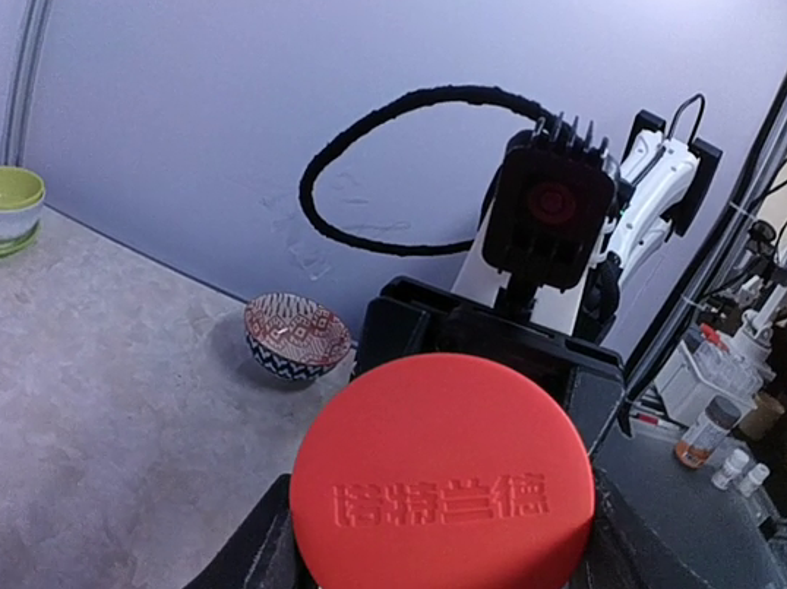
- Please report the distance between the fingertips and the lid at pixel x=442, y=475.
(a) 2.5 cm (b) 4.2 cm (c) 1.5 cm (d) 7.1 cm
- a
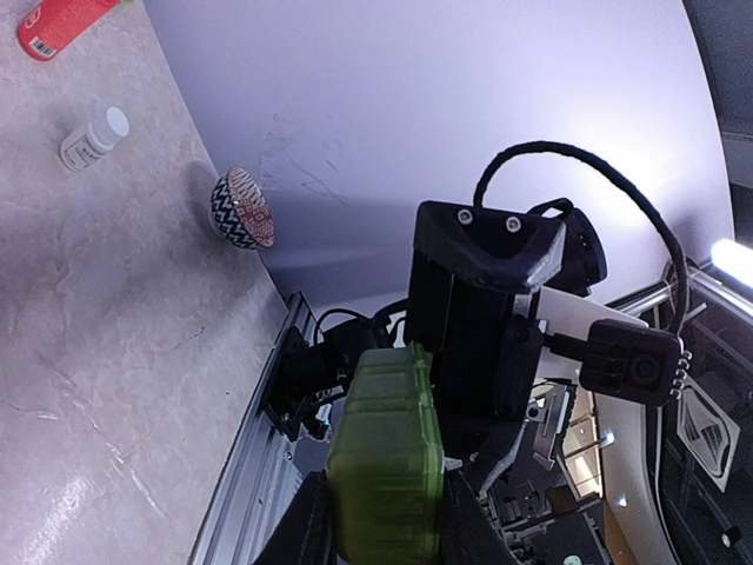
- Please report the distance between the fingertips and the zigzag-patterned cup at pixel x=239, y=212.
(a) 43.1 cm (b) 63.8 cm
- a
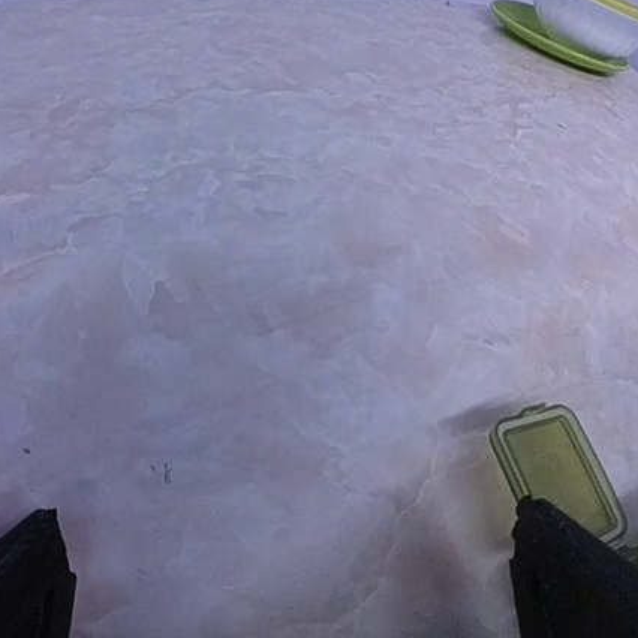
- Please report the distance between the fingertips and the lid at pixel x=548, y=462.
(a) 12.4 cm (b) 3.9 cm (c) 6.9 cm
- c
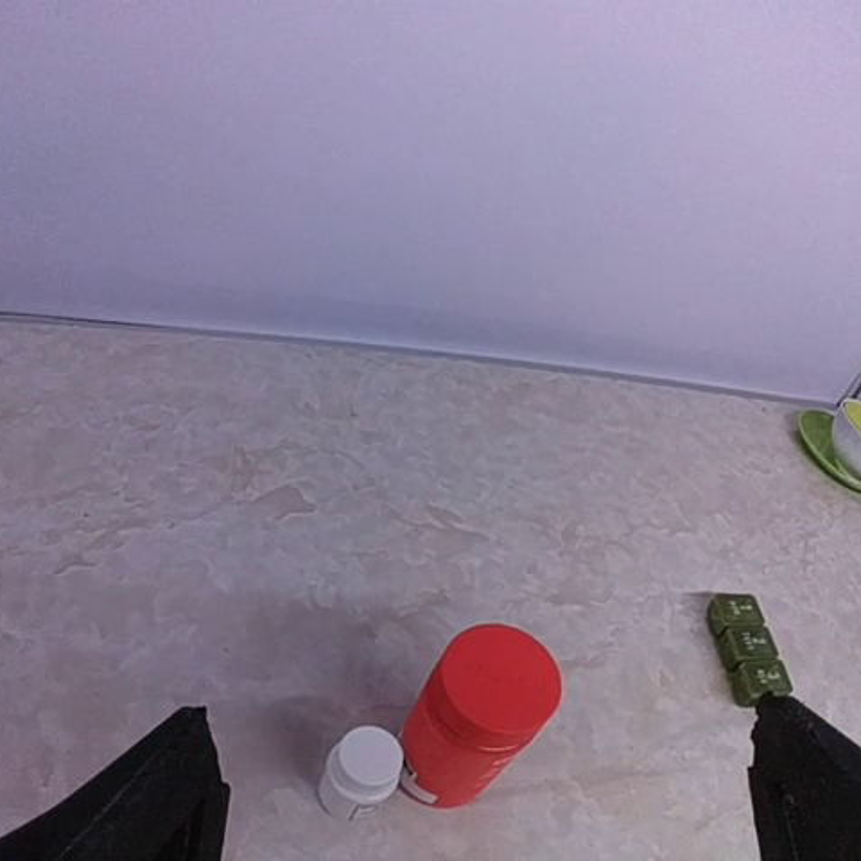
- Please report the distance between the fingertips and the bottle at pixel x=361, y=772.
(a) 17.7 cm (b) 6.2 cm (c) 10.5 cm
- a
